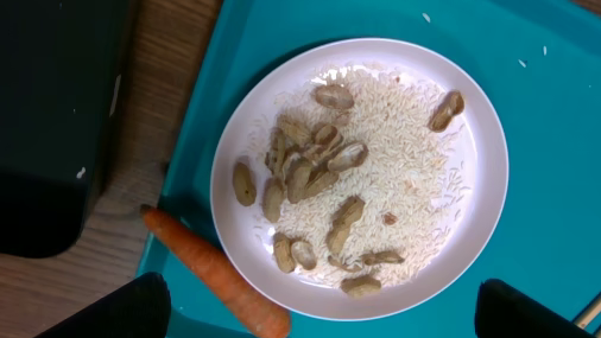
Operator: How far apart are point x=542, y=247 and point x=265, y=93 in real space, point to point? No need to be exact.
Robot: 237 mm
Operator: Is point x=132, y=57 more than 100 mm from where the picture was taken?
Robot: yes
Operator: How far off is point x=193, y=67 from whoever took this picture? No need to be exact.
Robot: 227 mm
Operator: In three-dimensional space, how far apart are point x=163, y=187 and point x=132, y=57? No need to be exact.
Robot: 77 mm
